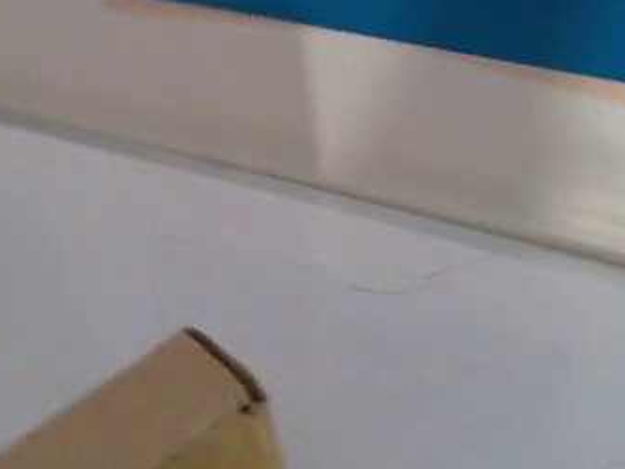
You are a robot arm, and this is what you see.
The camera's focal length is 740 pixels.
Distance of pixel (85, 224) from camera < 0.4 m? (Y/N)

N.

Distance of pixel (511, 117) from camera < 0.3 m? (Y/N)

N.

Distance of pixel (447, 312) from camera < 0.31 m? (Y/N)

N.

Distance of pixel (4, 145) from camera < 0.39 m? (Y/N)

N.

